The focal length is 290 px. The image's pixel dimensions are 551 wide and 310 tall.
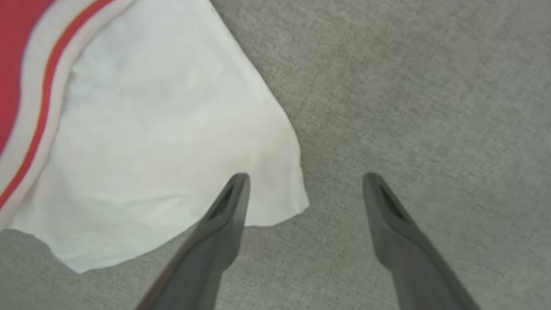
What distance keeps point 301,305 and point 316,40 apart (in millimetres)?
136

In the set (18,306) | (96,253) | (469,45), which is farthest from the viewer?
(18,306)

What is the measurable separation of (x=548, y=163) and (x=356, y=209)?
0.343 feet

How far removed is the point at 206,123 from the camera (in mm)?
134

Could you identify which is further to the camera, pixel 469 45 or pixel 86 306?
pixel 86 306

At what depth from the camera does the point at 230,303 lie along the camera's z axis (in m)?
0.153

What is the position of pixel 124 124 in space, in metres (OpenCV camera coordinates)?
(-0.069, -0.014, 0.136)

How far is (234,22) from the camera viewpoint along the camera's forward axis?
12.8 centimetres

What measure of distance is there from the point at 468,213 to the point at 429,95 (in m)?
0.065

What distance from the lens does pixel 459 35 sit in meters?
0.124

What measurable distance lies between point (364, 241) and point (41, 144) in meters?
0.162

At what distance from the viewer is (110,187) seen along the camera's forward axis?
138 mm

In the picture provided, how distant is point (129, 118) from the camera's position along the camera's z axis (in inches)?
5.33

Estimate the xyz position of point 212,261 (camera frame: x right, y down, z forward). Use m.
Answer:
(-0.017, 0.028, 0.075)

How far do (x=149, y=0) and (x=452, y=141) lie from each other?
0.498 feet

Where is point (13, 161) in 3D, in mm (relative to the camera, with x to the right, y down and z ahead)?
(-122, 3, 137)

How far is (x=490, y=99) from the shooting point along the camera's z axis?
0.127 metres

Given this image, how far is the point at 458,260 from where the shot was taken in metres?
0.141

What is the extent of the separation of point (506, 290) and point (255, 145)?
0.163m

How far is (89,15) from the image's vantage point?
0.126 metres

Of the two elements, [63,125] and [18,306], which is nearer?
[63,125]

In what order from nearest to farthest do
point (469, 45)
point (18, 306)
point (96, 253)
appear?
point (469, 45), point (96, 253), point (18, 306)

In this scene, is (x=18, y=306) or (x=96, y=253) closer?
(x=96, y=253)
